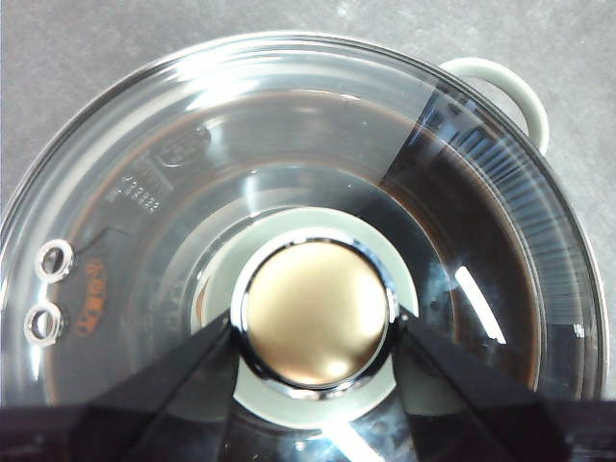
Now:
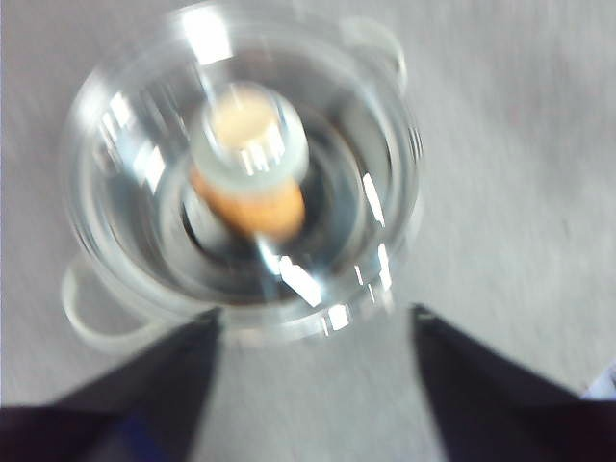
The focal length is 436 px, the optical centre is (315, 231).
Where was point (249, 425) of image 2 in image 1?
out of view
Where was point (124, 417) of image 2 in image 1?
on the gripper
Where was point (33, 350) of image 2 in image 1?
out of view
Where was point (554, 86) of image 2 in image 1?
out of view
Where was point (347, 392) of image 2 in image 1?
out of view
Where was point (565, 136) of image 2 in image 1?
out of view
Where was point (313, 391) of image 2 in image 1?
out of view
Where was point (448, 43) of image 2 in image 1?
[548, 71]
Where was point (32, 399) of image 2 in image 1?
out of view
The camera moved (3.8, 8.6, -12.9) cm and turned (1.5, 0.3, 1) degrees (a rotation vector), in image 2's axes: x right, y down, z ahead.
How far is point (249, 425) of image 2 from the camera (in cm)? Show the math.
Match in image 1: out of view, so can't triangulate
Estimated depth ~ 39.6 cm
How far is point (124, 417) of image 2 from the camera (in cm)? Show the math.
Match in image 1: it moves with the camera, so can't triangulate
Estimated depth ~ 7.8 cm
